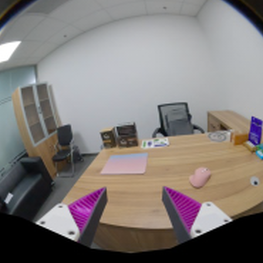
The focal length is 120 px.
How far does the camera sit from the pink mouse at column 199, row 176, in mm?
438 mm or so.
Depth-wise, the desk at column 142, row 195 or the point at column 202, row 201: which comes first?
Pretty sure it's the point at column 202, row 201.
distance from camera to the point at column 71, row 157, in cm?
Roughly 208.8 cm from the viewpoint.
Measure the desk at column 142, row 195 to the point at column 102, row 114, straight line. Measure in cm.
It's about 195.7 cm.
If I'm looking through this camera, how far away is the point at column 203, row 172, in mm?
450 mm from the camera.
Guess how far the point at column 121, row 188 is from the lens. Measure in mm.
Roughly 526 mm from the viewpoint.
